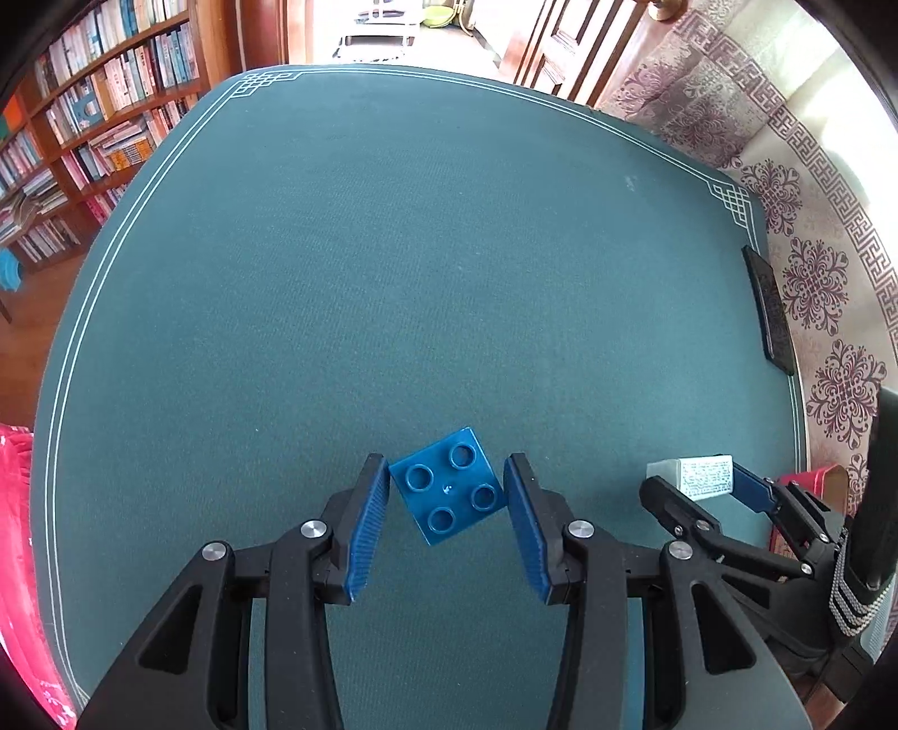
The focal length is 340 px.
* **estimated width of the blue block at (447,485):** 3.1 cm
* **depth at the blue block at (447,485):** 11.1 cm
